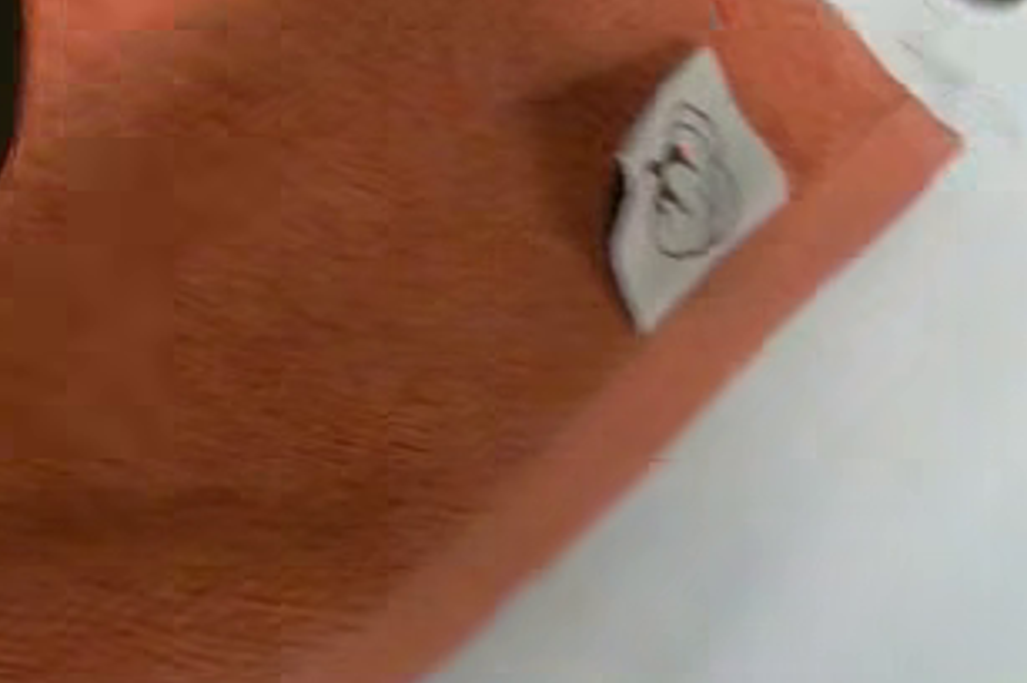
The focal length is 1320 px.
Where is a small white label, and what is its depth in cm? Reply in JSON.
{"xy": [690, 179], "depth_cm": 24.3}
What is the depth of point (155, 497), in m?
0.170
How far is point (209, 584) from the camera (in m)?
0.170
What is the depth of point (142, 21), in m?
0.204
